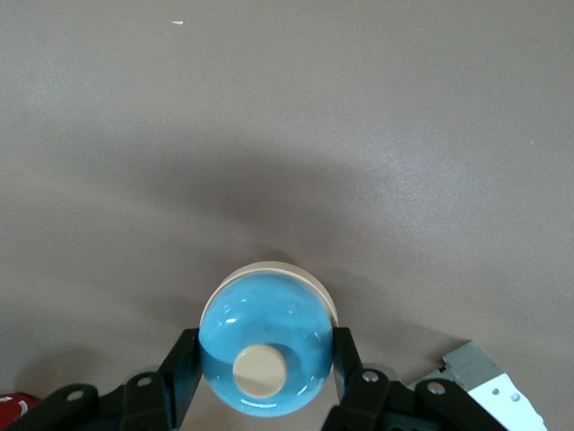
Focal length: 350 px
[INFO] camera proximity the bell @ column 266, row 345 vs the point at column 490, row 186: The bell @ column 266, row 345.
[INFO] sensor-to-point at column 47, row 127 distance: 20.2 cm.
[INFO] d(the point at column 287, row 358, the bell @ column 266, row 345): 1.1 cm.
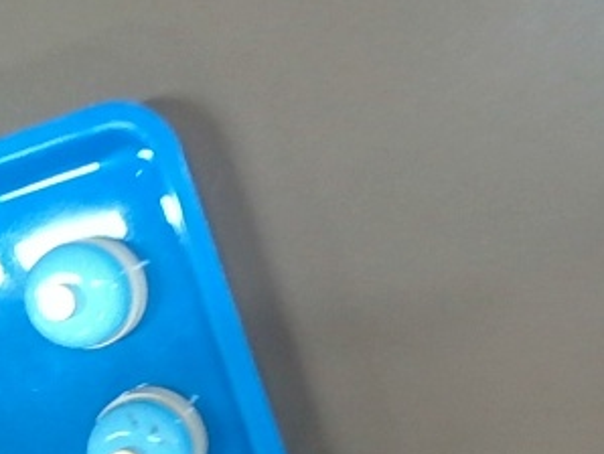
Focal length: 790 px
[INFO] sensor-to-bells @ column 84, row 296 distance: 43.2 cm.
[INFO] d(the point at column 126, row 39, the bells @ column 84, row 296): 14.5 cm.
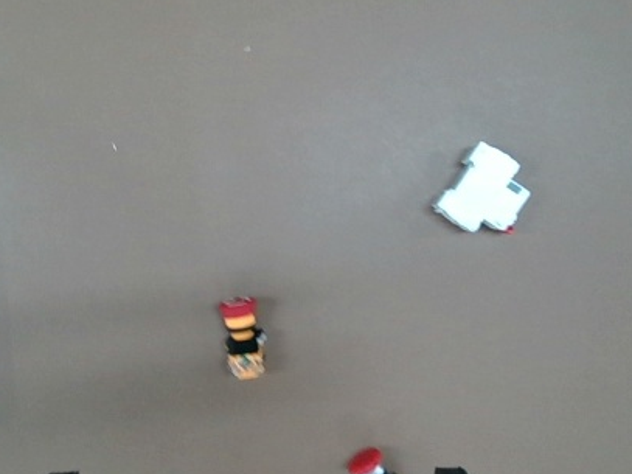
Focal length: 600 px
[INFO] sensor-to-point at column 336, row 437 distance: 62.4 cm.
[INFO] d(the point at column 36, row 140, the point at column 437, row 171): 41.0 cm.
